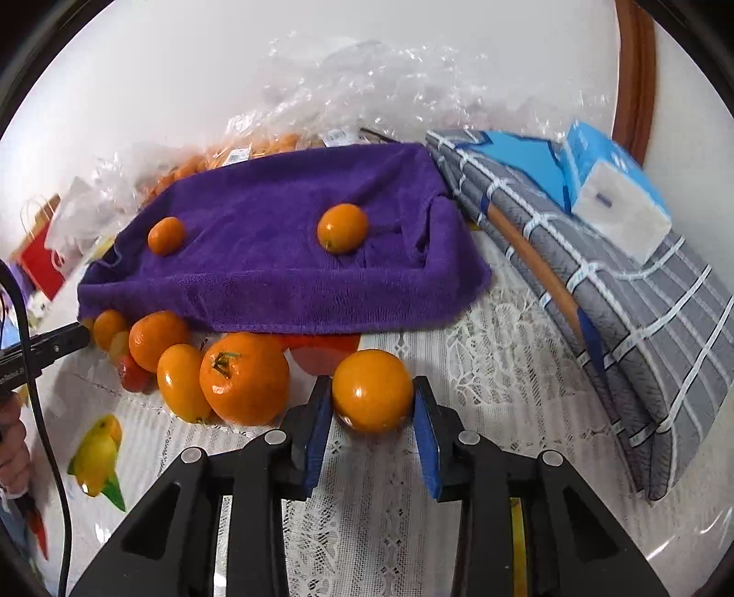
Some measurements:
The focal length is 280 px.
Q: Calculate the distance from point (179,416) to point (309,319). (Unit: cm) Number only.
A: 8.8
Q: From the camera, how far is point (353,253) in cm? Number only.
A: 17.8
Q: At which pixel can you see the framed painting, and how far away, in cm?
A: Can't see any framed painting.
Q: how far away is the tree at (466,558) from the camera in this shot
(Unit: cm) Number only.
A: Not in the image.
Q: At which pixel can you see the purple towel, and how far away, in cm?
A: (276,276), 13.1 cm
